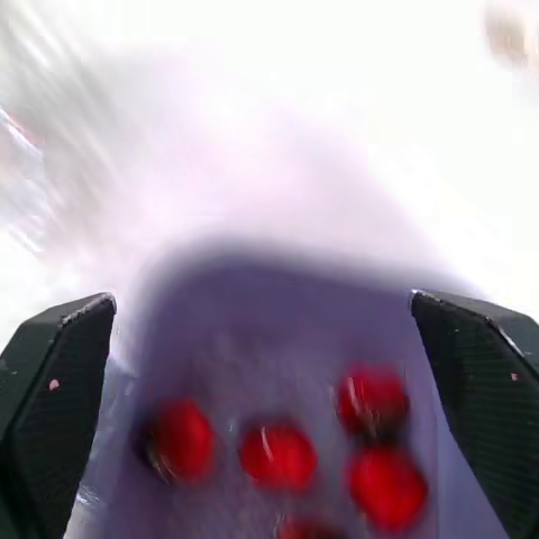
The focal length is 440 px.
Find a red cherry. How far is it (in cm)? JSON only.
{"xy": [387, 485], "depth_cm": 16.7}
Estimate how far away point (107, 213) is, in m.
0.236
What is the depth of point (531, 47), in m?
0.329
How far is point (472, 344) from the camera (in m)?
0.078
